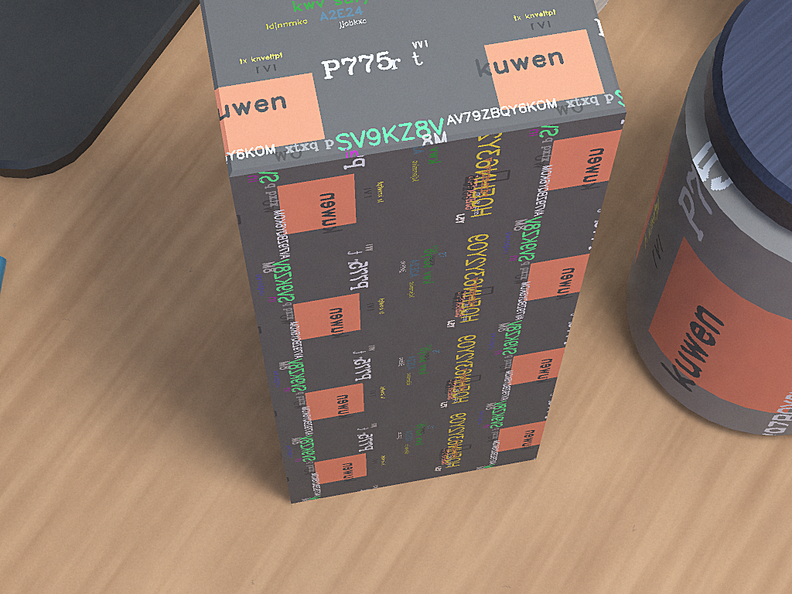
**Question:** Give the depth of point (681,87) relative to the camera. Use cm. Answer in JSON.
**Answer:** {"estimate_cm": 53.3}

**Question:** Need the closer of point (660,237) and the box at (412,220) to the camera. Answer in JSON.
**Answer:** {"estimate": "box at (412,220)"}

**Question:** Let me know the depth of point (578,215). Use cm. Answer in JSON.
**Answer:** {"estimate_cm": 33.0}

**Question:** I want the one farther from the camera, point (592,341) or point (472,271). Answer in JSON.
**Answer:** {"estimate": "point (592,341)"}

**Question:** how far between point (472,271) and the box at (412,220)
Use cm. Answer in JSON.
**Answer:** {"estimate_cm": 3.3}

